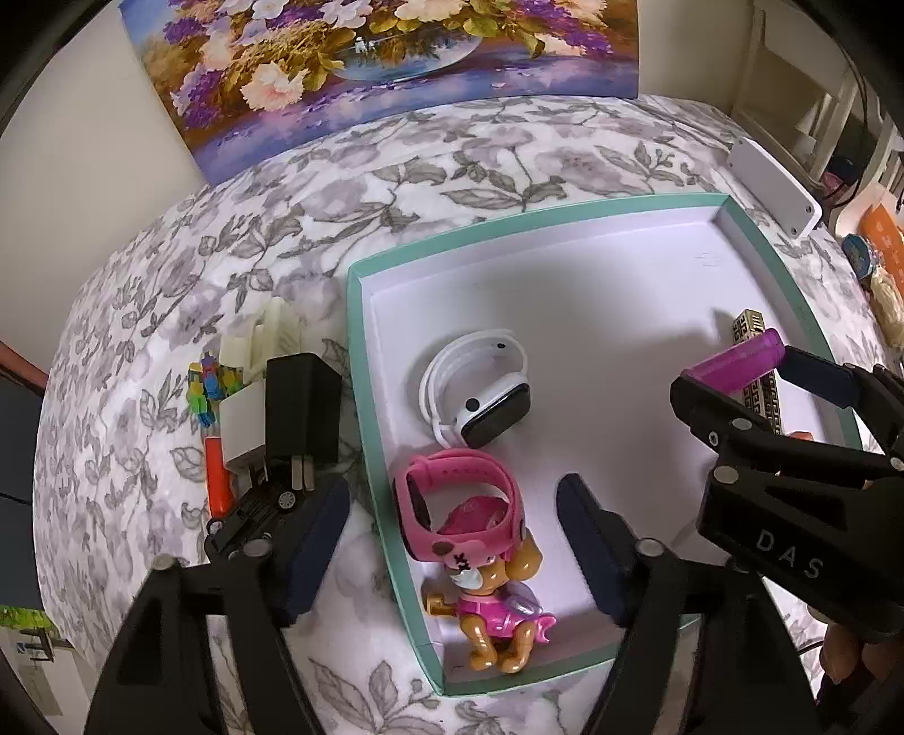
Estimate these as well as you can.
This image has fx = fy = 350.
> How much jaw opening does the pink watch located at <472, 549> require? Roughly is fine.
About 2 in.
